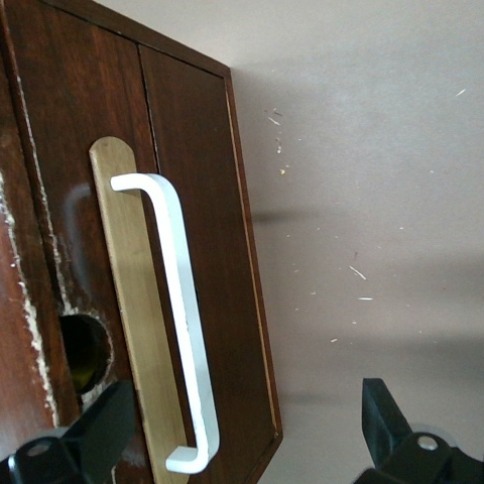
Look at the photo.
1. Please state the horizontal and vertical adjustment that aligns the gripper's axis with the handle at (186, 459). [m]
0.038 m to the left; 0.059 m down.
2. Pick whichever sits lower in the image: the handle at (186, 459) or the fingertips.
The handle at (186, 459).
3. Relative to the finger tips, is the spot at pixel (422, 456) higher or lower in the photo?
Lower.
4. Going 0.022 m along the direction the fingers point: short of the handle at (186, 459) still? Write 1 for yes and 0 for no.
1
